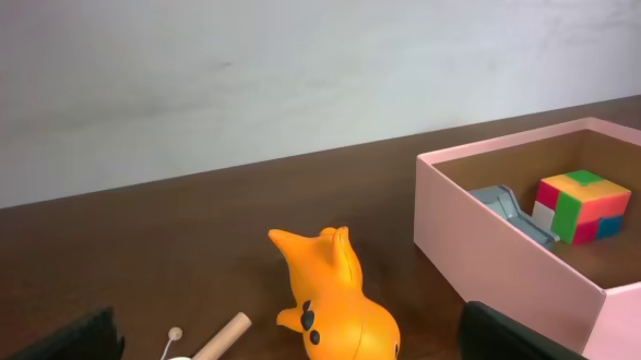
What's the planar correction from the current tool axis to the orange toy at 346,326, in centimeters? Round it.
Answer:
3 to the right; 10 down
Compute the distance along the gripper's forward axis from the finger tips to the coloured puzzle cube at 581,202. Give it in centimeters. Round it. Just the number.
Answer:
21
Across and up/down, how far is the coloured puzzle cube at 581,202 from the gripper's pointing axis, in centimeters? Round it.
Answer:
26 to the right; 7 down
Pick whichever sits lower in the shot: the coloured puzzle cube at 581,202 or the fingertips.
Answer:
the fingertips
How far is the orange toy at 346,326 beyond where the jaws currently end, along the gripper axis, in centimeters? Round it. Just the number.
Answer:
9
